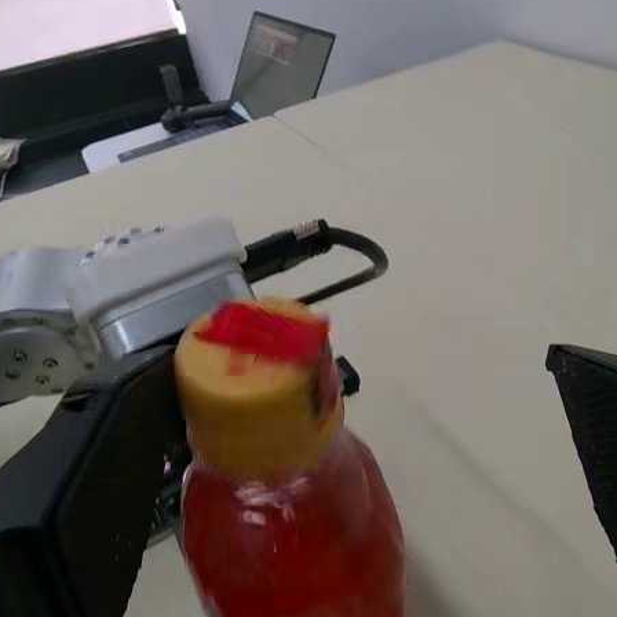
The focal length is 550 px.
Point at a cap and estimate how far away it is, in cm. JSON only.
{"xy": [251, 373], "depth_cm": 9.0}
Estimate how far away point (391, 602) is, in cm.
12.3
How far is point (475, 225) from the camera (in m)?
0.458
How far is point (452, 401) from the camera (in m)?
0.322
